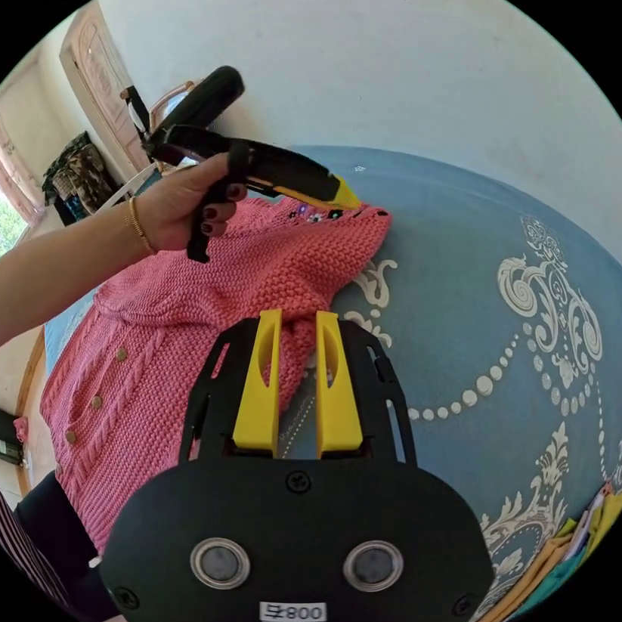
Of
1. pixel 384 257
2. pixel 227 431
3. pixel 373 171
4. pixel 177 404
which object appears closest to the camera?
pixel 227 431

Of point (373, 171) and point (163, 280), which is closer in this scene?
point (163, 280)

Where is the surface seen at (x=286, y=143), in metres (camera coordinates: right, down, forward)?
(-0.074, -0.541, 0.562)

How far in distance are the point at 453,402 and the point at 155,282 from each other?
420 mm

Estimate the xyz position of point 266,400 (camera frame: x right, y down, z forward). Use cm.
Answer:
(-1.6, 3.1, 7.0)

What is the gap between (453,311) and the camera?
21.2 cm

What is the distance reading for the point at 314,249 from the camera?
20.4 cm

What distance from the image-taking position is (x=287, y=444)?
0.17m

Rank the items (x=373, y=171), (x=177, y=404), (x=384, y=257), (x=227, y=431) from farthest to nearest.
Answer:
(x=373, y=171) > (x=384, y=257) > (x=177, y=404) > (x=227, y=431)

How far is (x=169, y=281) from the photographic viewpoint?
0.865ft

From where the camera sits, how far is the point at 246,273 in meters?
0.24

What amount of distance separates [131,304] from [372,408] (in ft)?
1.20

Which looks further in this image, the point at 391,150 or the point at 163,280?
the point at 391,150

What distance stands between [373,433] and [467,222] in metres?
0.36

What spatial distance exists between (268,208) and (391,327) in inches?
11.54

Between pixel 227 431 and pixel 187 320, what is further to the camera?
pixel 187 320

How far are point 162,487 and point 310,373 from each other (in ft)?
0.56

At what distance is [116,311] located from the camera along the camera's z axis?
0.27 meters

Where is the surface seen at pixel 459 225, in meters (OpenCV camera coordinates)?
(0.233, -0.135, 0.271)

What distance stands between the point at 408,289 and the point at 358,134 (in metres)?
0.48

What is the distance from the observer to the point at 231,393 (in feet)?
0.23

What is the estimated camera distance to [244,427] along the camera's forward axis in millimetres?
60

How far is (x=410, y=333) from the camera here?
0.21 meters
